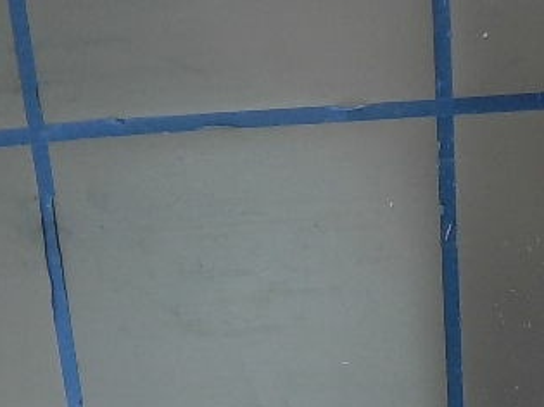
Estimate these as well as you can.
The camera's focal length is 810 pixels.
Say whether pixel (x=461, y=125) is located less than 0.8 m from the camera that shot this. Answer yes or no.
yes
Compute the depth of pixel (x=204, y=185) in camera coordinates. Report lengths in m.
0.490 m
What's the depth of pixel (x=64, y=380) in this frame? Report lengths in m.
0.522 m
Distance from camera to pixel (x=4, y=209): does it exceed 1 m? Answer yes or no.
no
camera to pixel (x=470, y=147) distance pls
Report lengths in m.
0.462 m
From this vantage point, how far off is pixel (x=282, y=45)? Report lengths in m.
0.470 m
